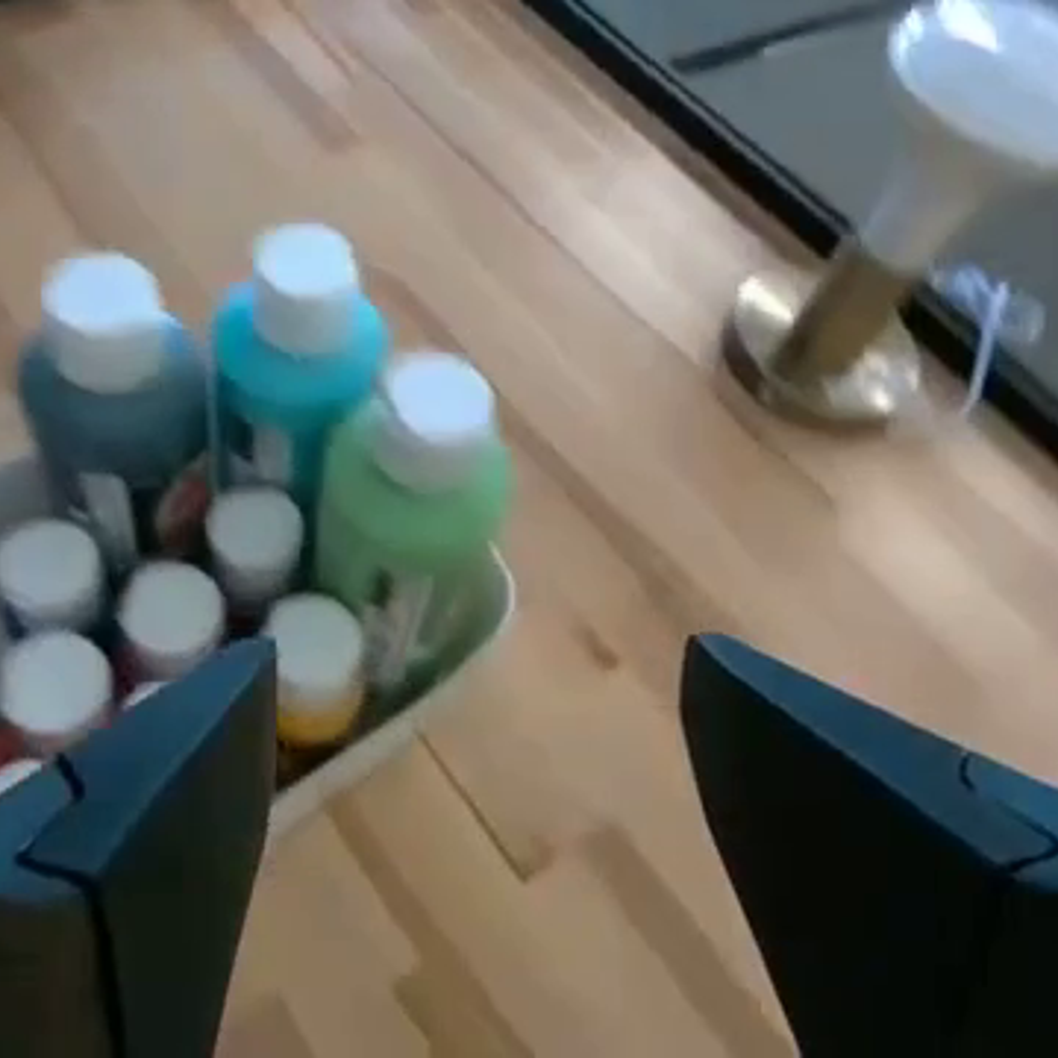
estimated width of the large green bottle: 4 centimetres.
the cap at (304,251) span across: 3 centimetres.
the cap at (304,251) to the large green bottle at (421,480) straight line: 7 centimetres.
